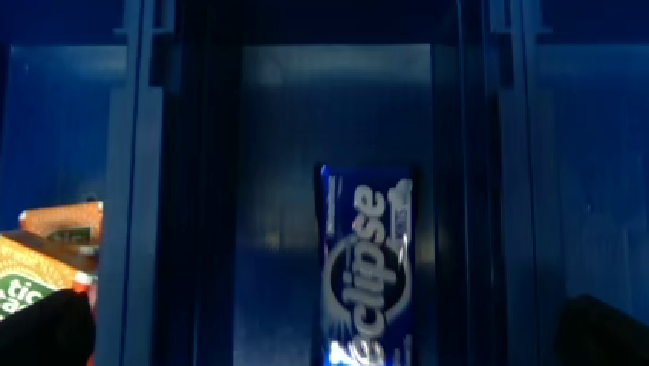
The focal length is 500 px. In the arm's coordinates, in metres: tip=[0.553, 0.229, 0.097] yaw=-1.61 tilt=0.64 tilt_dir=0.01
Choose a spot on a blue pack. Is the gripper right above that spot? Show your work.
Blue pack: pixel (368, 273)
Where the gripper would land: (340, 259)
Gap right in the picture: about 0.010 m
Gap up in the picture: about -0.004 m
Picture right, in the arm's axes = (cos(yaw), sin(yaw)) = (cos(-1.61), sin(-1.61)) = (-0.039, -0.999)
Picture up, in the arm's axes = (-sin(yaw), cos(yaw)) = (0.999, -0.039)
Move = gap right * picture right + gap up * picture up = 0.010 * (-0.039, -0.999) + (-0.004) * (0.999, -0.039) = (-0.004, -0.010) m
New position = tip + move = (0.553, 0.229) + (-0.004, -0.010) = (0.549, 0.219) m
Distance to move = sqrt((-0.004)^2 + (-0.010)^2) = 0.011 m
Lined up (within 0.02 m)? 0.011 < 0.02, so yes
